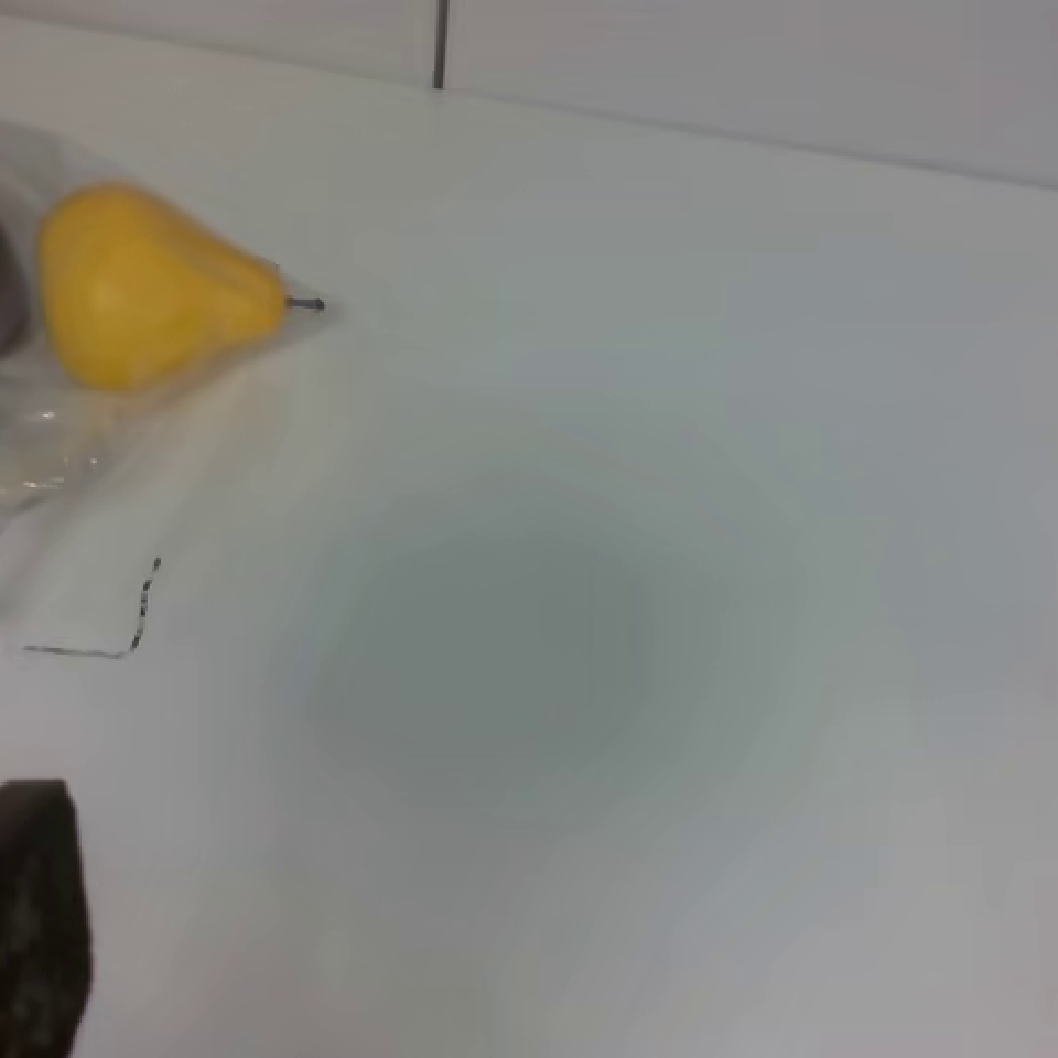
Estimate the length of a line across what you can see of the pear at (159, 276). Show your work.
Actual size ≈ 7.1 cm
Edges: (123, 185), (193, 363)
Size in the image = √((193 - 123)² + (363 - 185)²) = 191 px
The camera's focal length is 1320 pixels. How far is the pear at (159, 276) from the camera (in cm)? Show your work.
Depth = focal length × actual size / size in the image = 1320 × 7.1 / 191 = 49.1 cm
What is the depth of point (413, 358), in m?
0.570
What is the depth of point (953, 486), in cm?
54.6
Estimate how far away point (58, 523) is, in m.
0.491
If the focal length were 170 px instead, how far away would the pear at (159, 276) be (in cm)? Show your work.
Depth = focal length × actual size / size in the image = 170 × 7.1 / 191 = 6.3 cm
